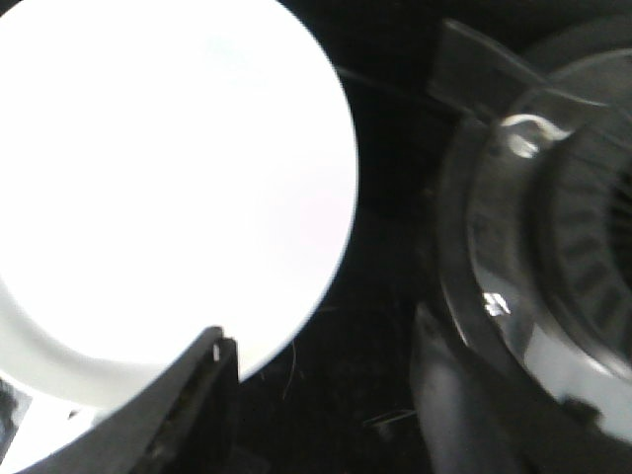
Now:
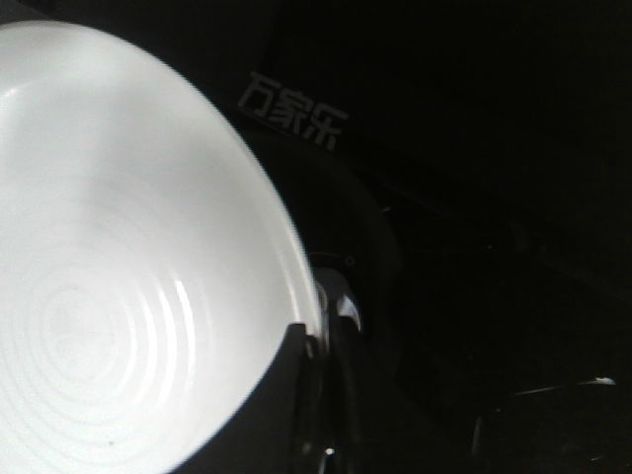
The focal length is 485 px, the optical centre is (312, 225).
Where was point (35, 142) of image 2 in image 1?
out of view
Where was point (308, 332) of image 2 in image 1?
on the gripper
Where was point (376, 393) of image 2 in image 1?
on the gripper
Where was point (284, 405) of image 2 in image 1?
on the gripper
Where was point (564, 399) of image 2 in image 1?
out of view
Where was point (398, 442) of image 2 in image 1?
on the gripper
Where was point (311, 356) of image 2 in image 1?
on the gripper
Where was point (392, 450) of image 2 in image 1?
on the gripper
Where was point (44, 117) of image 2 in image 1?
out of view
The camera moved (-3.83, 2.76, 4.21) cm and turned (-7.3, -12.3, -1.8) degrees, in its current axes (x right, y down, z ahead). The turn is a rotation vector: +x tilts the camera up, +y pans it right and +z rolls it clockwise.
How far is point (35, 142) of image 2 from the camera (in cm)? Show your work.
Same point in image 1: out of view, so can't triangulate
Estimated depth: about 14.9 cm
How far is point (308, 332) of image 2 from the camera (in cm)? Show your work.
Same point in image 1: it moves with the camera, so can't triangulate
Estimated depth: about 10.6 cm
